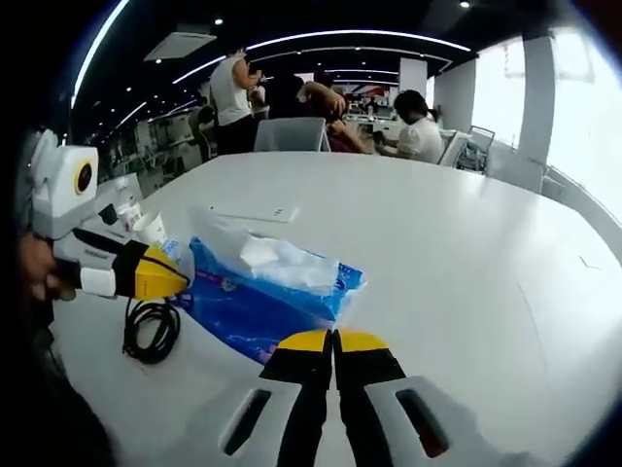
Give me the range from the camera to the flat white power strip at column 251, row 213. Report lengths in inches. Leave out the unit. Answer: 17.8
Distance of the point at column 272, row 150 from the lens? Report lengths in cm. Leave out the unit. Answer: 107.5
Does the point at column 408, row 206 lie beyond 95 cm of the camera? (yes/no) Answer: no
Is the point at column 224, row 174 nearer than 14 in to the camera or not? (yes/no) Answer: no
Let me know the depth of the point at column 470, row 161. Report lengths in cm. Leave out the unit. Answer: 176.7
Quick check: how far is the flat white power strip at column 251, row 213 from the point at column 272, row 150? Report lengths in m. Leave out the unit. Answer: 0.777
